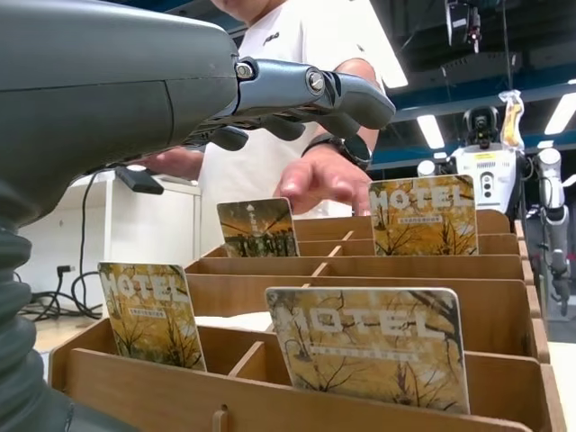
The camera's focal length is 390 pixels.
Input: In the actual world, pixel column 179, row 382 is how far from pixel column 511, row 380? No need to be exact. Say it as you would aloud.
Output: One hundred two millimetres
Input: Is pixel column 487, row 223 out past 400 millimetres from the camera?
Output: No
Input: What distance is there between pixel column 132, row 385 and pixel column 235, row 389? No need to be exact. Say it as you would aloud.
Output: Forty-seven millimetres
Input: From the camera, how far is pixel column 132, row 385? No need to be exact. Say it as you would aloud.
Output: One hundred forty-two millimetres
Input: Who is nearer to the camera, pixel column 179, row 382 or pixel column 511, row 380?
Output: Pixel column 511, row 380
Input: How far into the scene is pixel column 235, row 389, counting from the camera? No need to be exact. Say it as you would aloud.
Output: One hundred twenty millimetres
